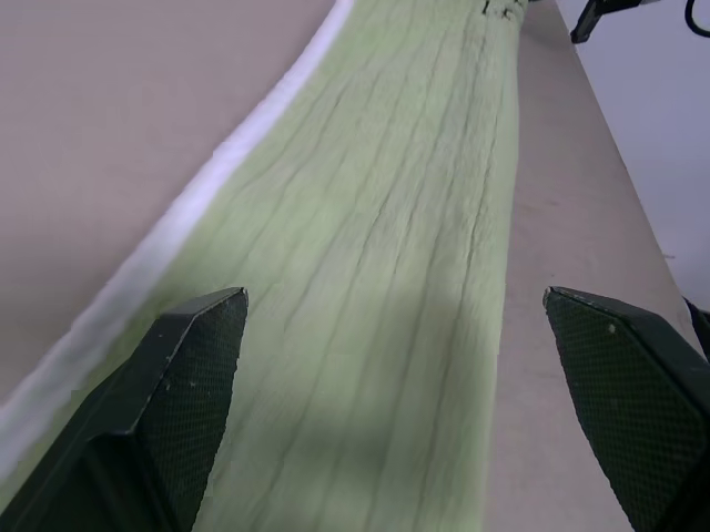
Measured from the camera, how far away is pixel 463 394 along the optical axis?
139 mm

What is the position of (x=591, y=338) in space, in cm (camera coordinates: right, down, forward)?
(4.5, 1.4, 8.3)

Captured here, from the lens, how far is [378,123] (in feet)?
0.682

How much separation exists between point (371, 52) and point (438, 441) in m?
0.214

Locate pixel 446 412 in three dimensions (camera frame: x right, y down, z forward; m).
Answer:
(0.028, 0.045, 0.134)

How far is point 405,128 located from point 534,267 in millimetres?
89

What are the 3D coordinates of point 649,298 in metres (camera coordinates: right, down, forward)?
(0.138, 0.015, 0.202)

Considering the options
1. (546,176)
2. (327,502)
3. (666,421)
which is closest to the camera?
(666,421)

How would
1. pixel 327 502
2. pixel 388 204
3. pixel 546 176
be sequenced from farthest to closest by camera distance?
1. pixel 546 176
2. pixel 388 204
3. pixel 327 502

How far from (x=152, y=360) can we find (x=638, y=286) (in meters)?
0.216

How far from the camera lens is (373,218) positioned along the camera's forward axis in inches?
6.71

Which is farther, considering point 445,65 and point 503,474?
point 445,65

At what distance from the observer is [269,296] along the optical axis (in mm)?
140

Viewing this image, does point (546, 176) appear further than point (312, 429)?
Yes

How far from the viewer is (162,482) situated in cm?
6.1

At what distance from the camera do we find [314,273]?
149mm

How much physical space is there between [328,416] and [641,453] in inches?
3.10

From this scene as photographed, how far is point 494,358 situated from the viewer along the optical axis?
0.490 feet

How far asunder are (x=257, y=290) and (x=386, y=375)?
48mm

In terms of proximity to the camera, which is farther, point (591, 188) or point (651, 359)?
point (591, 188)

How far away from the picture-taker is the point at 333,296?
14.6 cm

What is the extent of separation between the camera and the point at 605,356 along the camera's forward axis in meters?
0.078
